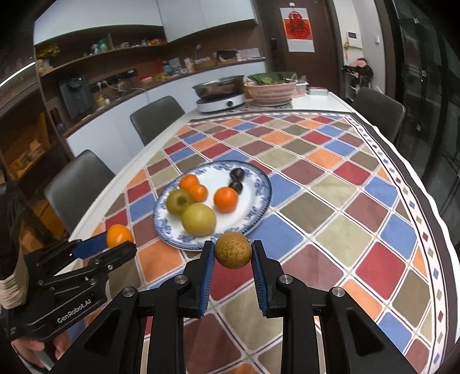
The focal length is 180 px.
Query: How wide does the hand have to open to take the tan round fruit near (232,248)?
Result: 0.024 m
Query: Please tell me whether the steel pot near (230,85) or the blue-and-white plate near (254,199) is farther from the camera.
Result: the steel pot
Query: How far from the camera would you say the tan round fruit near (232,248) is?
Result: 0.108 m
